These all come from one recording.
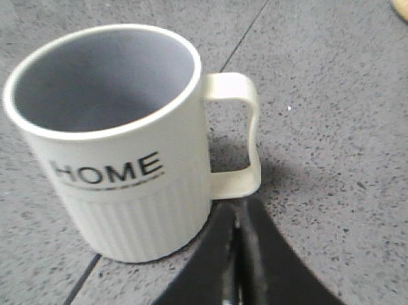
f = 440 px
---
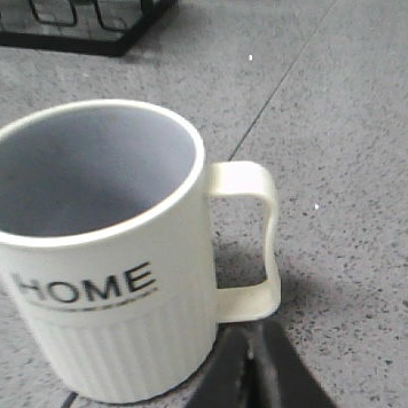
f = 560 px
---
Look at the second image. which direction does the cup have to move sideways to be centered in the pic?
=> right
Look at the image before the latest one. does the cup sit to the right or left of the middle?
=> left
